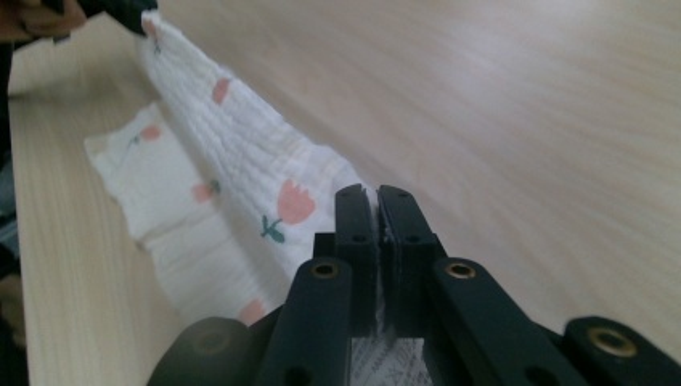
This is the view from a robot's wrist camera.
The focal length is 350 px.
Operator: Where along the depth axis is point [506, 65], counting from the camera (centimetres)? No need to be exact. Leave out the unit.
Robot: 27
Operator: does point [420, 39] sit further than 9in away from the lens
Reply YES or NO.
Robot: YES
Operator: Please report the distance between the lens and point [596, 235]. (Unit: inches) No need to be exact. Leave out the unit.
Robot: 7
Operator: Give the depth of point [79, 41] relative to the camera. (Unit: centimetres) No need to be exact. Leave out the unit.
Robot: 44
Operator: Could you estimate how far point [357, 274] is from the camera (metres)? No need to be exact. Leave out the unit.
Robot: 0.08
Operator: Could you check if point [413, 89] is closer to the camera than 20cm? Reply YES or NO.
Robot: NO
